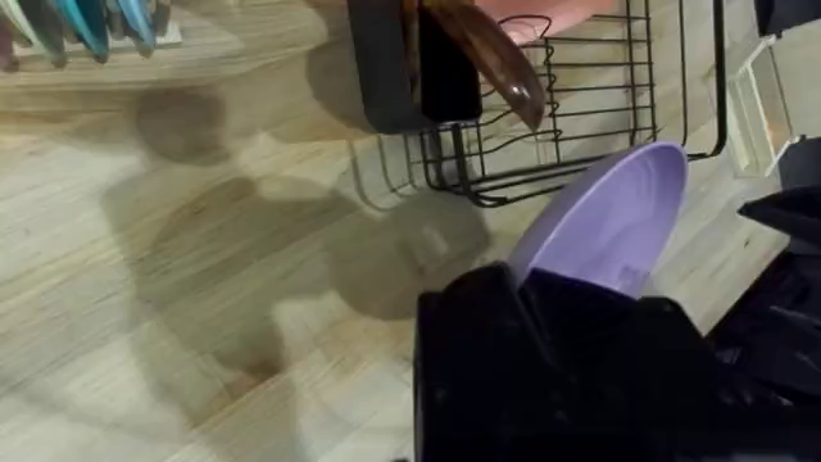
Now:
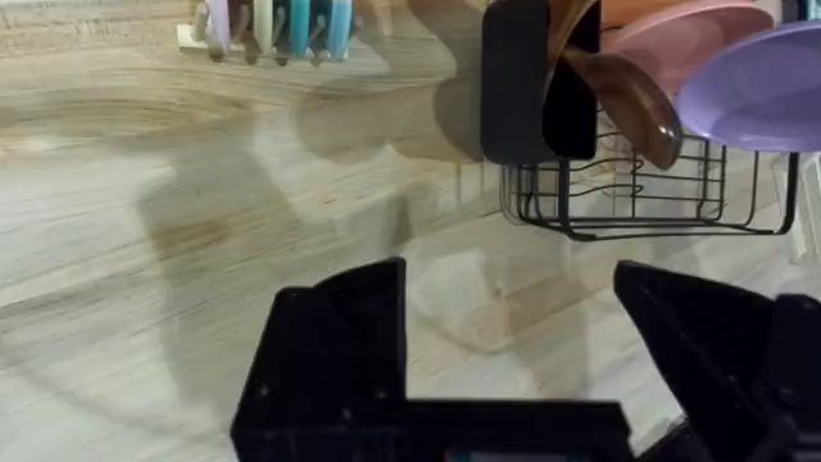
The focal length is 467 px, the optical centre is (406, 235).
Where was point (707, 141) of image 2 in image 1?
[631, 65]
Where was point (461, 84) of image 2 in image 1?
[336, 47]
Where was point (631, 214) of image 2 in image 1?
[557, 160]
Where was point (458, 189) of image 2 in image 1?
[355, 168]
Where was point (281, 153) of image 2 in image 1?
[125, 166]
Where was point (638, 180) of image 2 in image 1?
[558, 122]
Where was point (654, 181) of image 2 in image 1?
[578, 119]
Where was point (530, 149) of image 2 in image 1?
[408, 119]
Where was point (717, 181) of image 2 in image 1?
[647, 107]
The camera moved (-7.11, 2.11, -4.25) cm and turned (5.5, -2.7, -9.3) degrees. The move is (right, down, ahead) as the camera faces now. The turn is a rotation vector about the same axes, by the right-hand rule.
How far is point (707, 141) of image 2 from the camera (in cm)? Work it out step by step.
Same point in image 1: (631, 65)
Lens distortion: small
With the camera's turn undone = (631, 65) rotated by (-5.5, 2.7, 9.3) degrees = (673, 150)
Shift in x = 673 - 707 = -34 px
Pixels from centre = 673 - 406 = 267 px
Depth = (focal length · move right - pixels from centre · move ahead) / shift = (467 · (-7.11) - 267 · (-4.25)) / (-34) = (-3320.37 - (-1134.75)) / (-34) = -2185.62 / (-34) = 64.3 cm
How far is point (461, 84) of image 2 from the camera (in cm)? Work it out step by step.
Same point in image 1: (336, 47)
Lens distortion: small
With the camera's turn undone = (336, 47) rotated by (-5.5, 2.7, 9.3) degrees = (387, 91)
Shift in x = 387 - 461 = -74 px
Pixels from centre = 387 - 406 = -19 px
Depth = (focal length · move right - pixels from centre · move ahead) / shift = (467 · (-7.11) - (-19) · (-4.25)) / (-74) = (-3320.37 - 80.75) / (-74) = -3401.12 / (-74) = 46.0 cm
